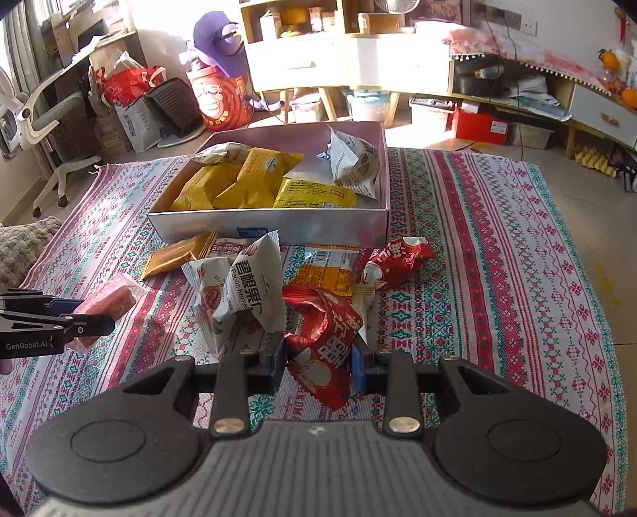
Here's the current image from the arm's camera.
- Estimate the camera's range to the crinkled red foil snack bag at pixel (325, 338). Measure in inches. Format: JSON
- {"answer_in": 5}
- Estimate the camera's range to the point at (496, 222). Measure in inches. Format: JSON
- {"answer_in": 11}
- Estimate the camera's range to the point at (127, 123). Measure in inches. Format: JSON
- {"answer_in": 47}
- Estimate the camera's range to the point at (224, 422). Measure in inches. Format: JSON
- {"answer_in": 2}
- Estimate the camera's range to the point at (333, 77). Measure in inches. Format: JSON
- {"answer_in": 38}
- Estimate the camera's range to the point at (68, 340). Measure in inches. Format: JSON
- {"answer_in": 6}
